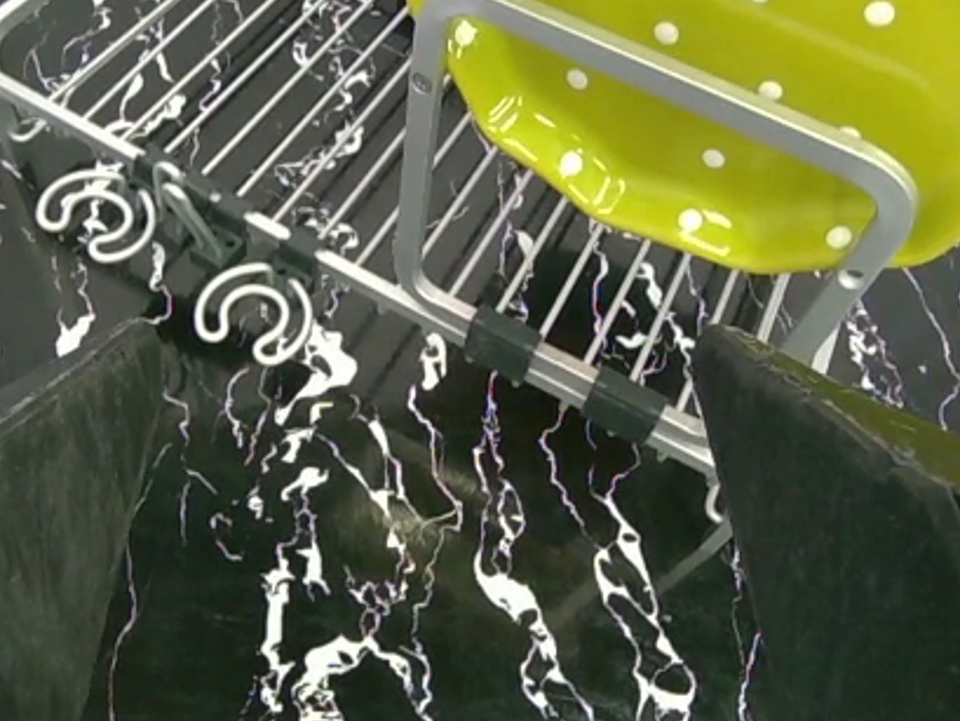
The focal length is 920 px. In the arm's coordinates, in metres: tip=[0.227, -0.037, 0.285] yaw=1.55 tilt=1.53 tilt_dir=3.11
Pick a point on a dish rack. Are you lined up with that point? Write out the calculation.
Dish rack: pixel (252, 236)
Spot straight below the gripper: (355, 698)
Gap right in the picture ≈ -0.063 m
Gap up in the picture ≈ 0.184 m
Picture right, in the arm's axes = (cos(yaw), sin(yaw)) = (cos(1.55), sin(1.55)) = (0.021, 1.000)
Picture up, in the arm's axes = (-sin(yaw), cos(yaw)) = (-1.000, 0.021)
Move = gap right · picture right + gap up · picture up = -0.063 · (0.021, 1.000) + 0.184 · (-1.000, 0.021) = (-0.185, -0.059) m
Target = tip + move = (0.227, -0.037) + (-0.185, -0.059) = (0.042, -0.096) m
Distance to move = √((-0.185)² + (-0.059)²) = 0.194 m
Lined up (within 0.02 m)? 0.194 ≥ 0.02, so no
